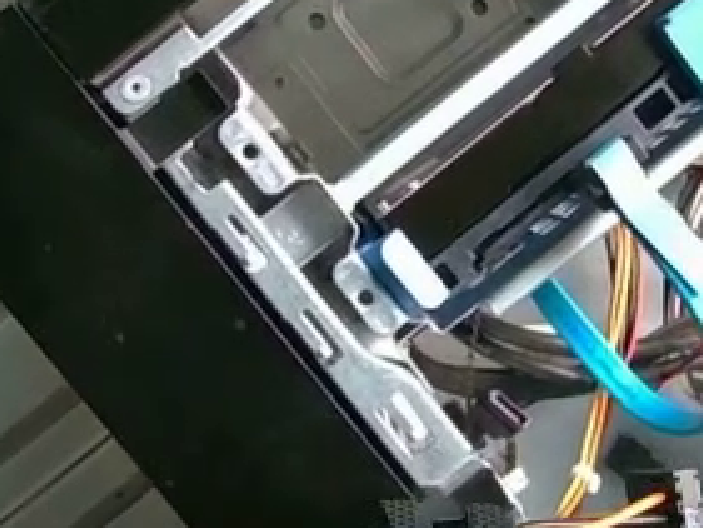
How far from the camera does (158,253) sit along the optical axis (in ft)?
0.577

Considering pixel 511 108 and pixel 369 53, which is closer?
pixel 511 108

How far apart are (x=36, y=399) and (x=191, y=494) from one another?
192 millimetres

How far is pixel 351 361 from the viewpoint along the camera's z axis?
18.5cm

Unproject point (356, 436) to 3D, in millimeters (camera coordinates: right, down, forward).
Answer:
(1, 31, 181)

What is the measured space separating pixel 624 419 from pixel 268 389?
8.45 inches

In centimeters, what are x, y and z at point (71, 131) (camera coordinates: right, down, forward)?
(-4.9, -2.3, 17.3)

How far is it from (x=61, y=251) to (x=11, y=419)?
201mm

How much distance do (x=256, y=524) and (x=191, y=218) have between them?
5.6 centimetres

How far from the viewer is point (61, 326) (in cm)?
17.8

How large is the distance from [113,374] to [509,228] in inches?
3.19

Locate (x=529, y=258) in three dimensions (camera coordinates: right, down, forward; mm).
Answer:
(37, -1, 204)

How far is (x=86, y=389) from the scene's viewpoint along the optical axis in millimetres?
179

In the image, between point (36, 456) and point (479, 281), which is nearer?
point (479, 281)

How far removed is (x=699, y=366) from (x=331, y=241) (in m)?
0.149

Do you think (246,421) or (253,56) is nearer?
(246,421)

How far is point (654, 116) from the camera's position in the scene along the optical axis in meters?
0.196

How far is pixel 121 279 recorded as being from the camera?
0.579 feet

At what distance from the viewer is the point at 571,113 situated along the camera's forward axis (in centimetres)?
19.6

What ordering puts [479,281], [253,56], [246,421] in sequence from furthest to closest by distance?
[253,56], [479,281], [246,421]

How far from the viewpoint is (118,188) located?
17.4 cm

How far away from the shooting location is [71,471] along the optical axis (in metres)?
0.360

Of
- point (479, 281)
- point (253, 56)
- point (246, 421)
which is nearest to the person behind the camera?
point (246, 421)
